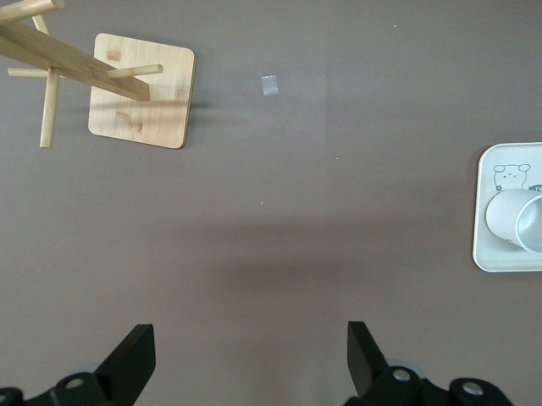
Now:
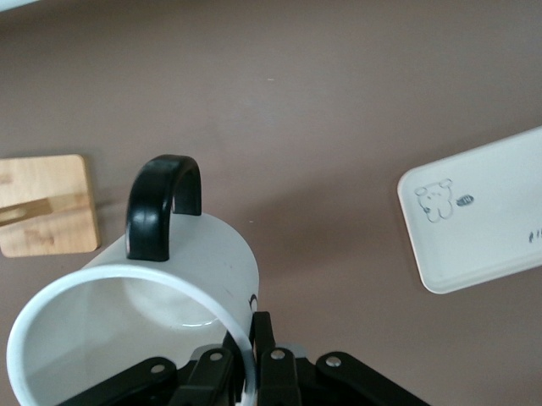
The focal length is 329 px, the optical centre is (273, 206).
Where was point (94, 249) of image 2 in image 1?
[178, 147]
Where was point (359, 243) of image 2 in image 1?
[429, 204]
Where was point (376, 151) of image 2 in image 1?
[469, 121]
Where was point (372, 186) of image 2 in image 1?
[456, 152]
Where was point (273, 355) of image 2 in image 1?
on the gripper
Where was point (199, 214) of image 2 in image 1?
moved
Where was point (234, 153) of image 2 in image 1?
[338, 88]
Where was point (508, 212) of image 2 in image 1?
out of view
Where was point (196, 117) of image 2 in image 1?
[313, 44]
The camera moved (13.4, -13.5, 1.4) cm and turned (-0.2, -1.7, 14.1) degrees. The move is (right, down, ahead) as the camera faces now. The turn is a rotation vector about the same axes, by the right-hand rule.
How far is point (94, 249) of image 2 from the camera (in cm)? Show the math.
Same point in image 1: (178, 147)
Lens distortion: small
With the camera's turn undone = (178, 147) rotated by (0.2, 1.7, -14.1) degrees = (177, 170)
Disparity in x = 177 - 94 = 83 px
Pixels from centre = 177 - 273 = -96 px
Depth = (focal length * move right - pixels from centre * move ahead) / disparity = (329 * 13.4 - (-96) * 1.4) / 83 = (4408.6 - (-134.4)) / 83 = 4543 / 83 = 54.7 cm
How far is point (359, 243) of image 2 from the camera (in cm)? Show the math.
Same point in image 1: (429, 204)
Lens distortion: small
With the camera's turn undone = (429, 204) rotated by (0.2, 1.7, -14.1) degrees = (436, 163)
Disparity in y = 163 - 243 = -80 px
Pixels from centre = 163 - 206 = -43 px
Depth = (focal length * move down - pixels from centre * move ahead) / disparity = (329 * (-13.5) - (-43) * 1.4) / (-80) = (-4441.5 - (-60.2)) / (-80) = -4381.3 / (-80) = 54.8 cm
